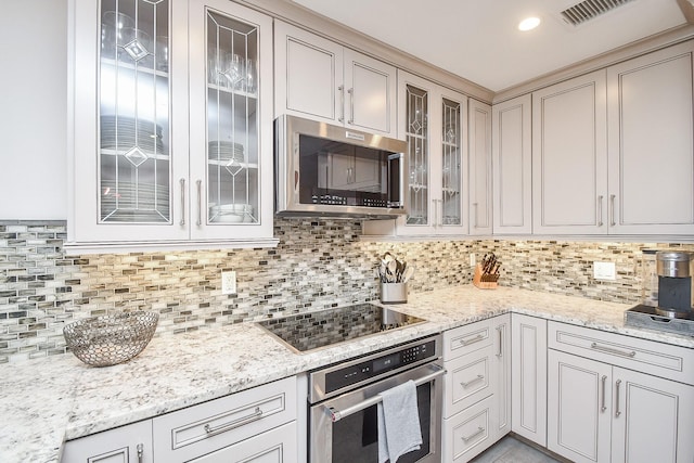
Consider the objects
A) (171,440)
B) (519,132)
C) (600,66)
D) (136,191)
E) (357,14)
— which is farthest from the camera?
(519,132)

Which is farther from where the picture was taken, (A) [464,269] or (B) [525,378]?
(A) [464,269]

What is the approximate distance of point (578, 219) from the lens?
6.95 feet

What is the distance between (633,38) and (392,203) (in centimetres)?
160

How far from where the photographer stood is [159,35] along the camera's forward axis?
4.18ft

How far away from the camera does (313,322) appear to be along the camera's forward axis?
1.76 meters

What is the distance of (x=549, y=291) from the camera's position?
8.27 ft

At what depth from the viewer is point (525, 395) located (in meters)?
2.07

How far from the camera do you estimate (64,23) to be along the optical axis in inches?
52.2

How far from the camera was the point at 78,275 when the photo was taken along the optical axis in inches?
52.4

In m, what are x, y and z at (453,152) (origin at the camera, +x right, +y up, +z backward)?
(0.75, 0.56, -2.34)

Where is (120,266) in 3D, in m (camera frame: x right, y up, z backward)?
(-0.96, -0.15, -1.41)

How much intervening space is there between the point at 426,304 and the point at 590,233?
110cm

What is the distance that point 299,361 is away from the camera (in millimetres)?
1233

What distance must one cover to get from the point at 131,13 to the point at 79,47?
0.24 meters

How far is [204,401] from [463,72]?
7.66ft

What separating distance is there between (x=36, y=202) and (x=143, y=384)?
2.76ft

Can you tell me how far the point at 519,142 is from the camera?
244 cm

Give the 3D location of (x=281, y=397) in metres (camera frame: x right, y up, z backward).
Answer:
(-0.24, -0.60, -1.19)

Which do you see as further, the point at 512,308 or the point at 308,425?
the point at 512,308

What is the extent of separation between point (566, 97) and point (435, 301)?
5.28 feet

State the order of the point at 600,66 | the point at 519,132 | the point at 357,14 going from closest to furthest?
the point at 357,14 → the point at 600,66 → the point at 519,132

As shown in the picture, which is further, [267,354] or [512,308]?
[512,308]
